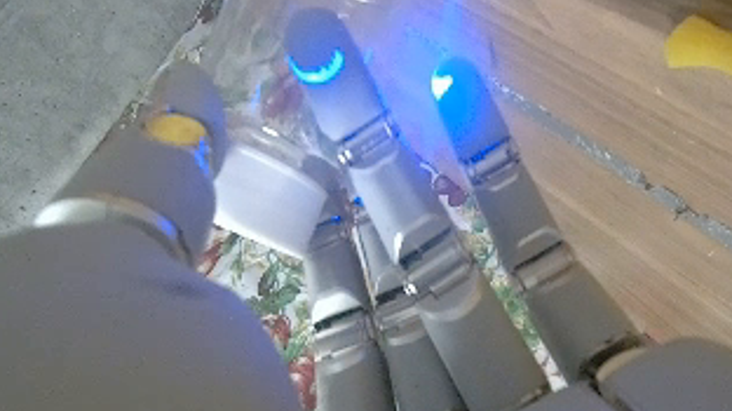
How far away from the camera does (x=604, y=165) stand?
31.0cm

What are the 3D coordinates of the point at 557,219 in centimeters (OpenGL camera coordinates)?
(16.8, -1.2, -44.5)

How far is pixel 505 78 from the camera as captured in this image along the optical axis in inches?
13.13

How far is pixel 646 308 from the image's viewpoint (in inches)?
17.12

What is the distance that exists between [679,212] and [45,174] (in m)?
1.024

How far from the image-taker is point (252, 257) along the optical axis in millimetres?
724

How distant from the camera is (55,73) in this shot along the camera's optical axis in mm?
948

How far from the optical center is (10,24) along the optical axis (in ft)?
2.922

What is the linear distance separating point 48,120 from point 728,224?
1.013m

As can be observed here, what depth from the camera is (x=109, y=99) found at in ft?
3.313

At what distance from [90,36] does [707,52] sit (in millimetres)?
977

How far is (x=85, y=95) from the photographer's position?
987mm

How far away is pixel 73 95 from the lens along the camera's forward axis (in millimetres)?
978

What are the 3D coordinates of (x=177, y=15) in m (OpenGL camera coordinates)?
(-0.317, 0.291, -1.016)

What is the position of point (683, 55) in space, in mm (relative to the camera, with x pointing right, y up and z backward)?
(110, 47, -179)
